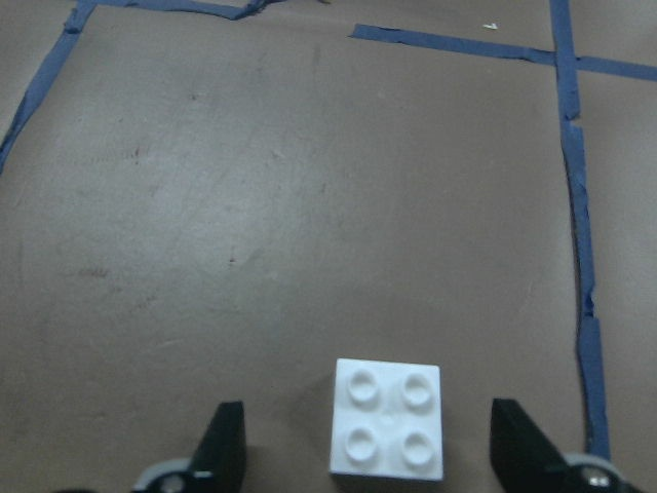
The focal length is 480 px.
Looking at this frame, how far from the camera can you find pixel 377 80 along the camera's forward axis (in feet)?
0.74

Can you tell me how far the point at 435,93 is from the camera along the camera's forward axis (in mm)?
223

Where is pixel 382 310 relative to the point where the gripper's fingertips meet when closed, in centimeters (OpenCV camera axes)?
(0.7, -3.4, 1.6)

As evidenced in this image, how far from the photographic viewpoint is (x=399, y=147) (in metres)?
0.21

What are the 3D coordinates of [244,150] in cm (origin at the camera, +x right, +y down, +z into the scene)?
(-3.7, -4.1, 20.5)

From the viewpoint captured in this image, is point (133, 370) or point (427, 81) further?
point (427, 81)

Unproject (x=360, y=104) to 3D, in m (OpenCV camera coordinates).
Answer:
(0.014, -0.065, 0.219)

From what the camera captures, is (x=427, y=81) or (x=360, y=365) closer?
(x=360, y=365)

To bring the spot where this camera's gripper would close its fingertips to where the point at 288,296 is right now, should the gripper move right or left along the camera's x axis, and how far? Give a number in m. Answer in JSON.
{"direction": "left", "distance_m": 0.027}

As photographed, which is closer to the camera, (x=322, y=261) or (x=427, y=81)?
(x=322, y=261)

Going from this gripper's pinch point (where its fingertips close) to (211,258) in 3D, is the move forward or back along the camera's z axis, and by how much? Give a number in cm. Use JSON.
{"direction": "forward", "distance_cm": 2.2}

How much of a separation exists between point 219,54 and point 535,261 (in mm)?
171

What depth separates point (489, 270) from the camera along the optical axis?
0.605ft

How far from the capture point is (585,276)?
18.5 centimetres

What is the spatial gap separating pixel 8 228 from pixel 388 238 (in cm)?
14.8

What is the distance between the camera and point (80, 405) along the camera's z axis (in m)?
0.16

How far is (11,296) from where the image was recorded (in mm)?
173

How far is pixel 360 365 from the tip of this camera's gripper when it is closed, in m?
0.03

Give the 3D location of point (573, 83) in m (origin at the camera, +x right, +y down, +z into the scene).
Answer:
(0.117, -0.078, 0.229)

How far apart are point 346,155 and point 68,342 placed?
129mm

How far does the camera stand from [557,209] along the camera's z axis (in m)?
0.20

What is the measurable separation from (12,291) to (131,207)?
0.05m

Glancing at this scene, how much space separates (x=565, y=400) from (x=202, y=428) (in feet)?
0.40

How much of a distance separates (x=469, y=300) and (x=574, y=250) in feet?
0.16

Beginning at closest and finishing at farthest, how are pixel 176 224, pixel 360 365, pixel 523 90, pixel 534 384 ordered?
pixel 360 365, pixel 534 384, pixel 176 224, pixel 523 90

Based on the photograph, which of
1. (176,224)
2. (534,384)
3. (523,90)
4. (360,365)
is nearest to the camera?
(360,365)

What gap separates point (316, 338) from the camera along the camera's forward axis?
0.559 ft
